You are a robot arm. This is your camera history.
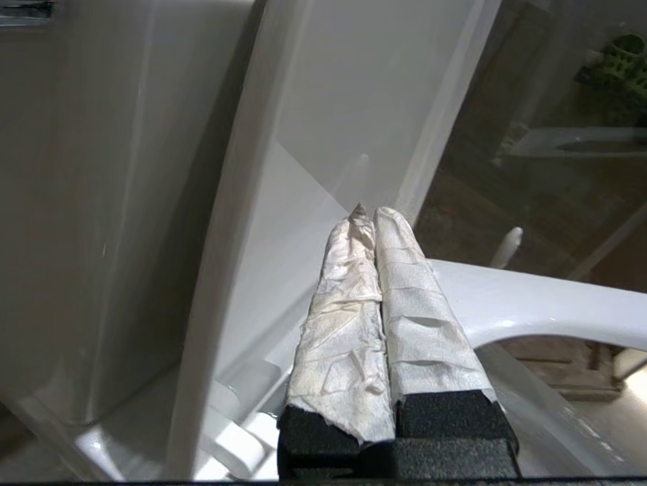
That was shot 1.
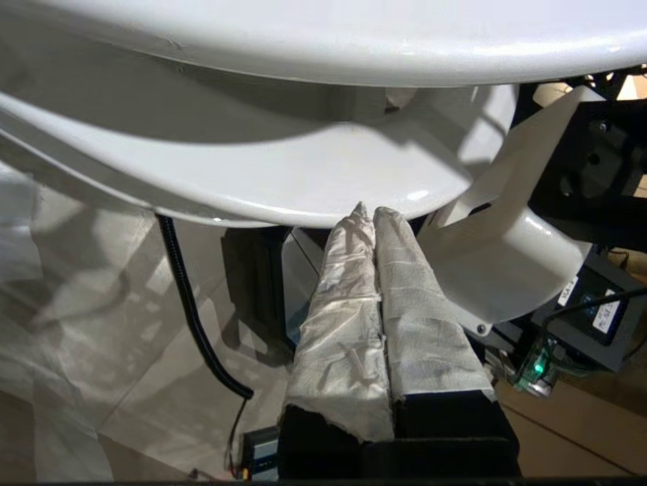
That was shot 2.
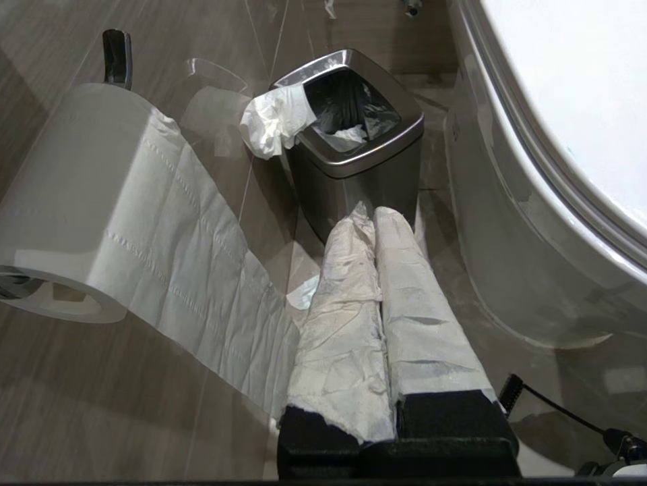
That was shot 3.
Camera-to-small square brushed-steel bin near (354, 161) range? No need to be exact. 59cm
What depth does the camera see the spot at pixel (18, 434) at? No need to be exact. 25cm
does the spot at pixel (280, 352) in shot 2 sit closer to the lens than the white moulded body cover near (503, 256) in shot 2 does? nope
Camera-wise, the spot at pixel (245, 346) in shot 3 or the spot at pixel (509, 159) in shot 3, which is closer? the spot at pixel (245, 346) in shot 3
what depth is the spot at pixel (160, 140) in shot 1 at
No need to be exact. 17cm
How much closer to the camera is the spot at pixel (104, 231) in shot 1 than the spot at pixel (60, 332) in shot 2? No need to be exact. 53cm
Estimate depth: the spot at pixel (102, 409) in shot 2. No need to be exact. 77cm
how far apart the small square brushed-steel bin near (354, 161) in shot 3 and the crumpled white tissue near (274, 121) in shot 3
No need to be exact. 14cm
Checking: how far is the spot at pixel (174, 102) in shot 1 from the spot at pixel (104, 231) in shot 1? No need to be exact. 7cm
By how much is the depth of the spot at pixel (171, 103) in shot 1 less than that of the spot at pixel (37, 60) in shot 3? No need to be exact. 10cm
